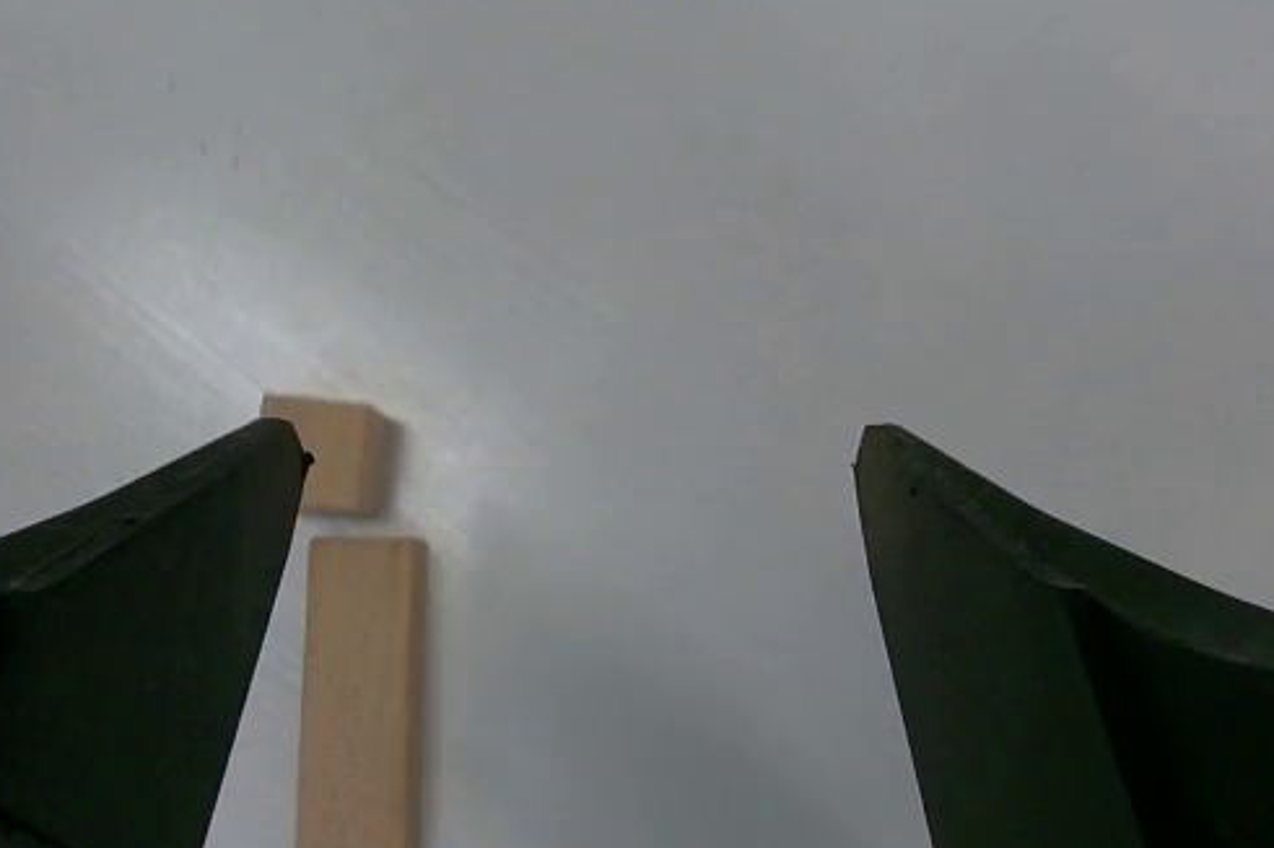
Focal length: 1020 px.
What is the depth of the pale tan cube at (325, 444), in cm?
27.5
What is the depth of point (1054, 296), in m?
0.322
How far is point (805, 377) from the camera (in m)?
0.314
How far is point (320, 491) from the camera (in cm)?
27.5
